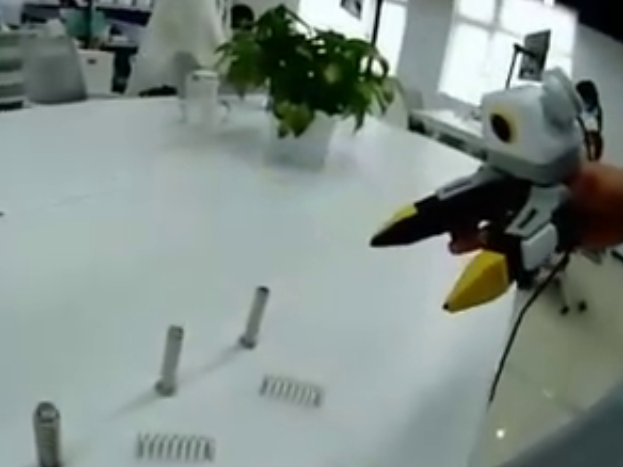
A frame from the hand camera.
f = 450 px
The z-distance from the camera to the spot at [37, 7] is 422 centimetres.
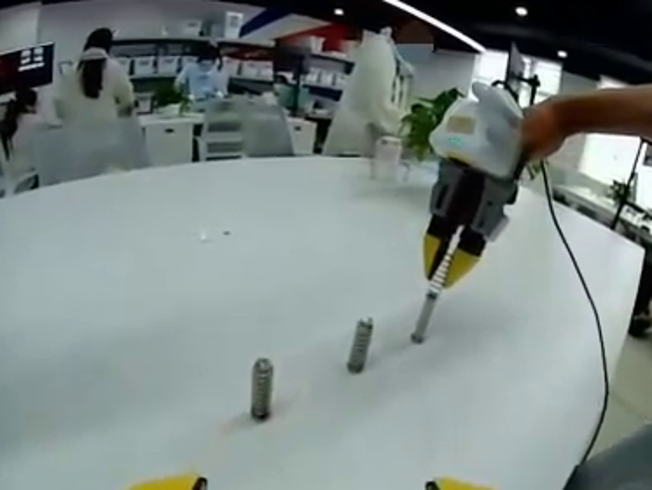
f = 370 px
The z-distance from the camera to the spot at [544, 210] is 138 centimetres.
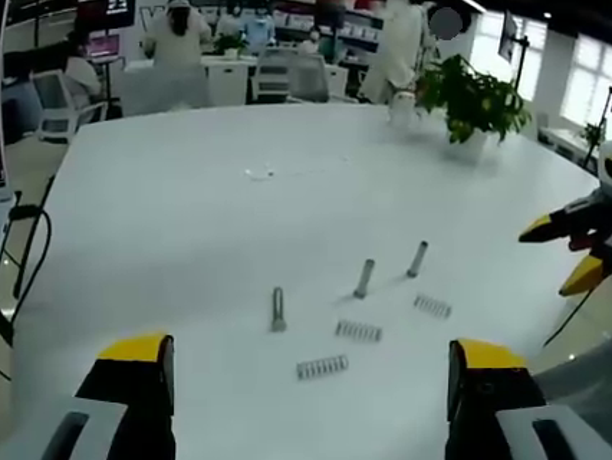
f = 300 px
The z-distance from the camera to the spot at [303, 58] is 264 centimetres.
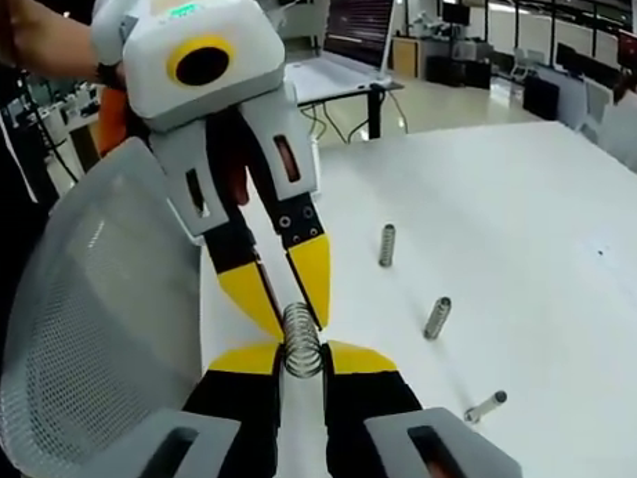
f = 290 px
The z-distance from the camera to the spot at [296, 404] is 23 centimetres.
